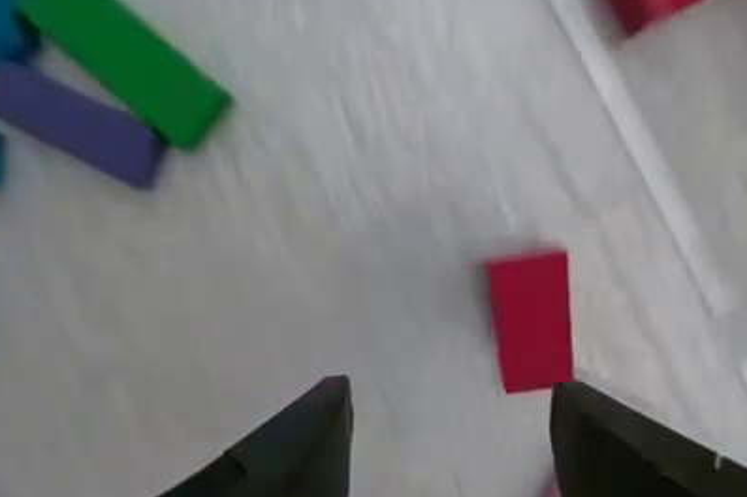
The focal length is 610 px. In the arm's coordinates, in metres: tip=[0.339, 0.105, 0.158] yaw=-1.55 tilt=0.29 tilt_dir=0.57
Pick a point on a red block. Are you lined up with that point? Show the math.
Red block: at (529, 319)
Going straight down, the gripper lands at: (481, 303)
Error right in the picture ≈ 0.021 m
Error up in the picture ≈ -0.005 m
Picture right, in the arm's axes = (cos(yaw), sin(yaw)) = (cos(-1.55), sin(-1.55)) = (0.021, -1.000)
Picture up, in the arm's axes = (-sin(yaw), cos(yaw)) = (1.000, 0.021)
Move = error right × picture right + error up × picture up = 0.021 × (0.021, -1.000) + (-0.005) × (1.000, 0.021) = (-0.005, -0.021) m
Target = tip + move = (0.339, 0.105) + (-0.005, -0.021) = (0.334, 0.084) m
Length of the move = √((-0.005)² + (-0.021)²) = 0.022 m
Lined up (within 0.02 m)? 0.022 ≥ 0.02, so no
